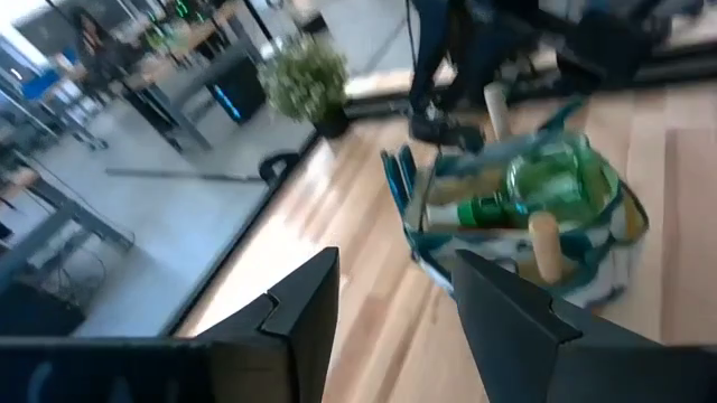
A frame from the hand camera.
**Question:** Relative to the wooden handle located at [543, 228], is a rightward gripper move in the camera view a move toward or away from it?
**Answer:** toward

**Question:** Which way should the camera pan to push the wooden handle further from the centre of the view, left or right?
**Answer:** left

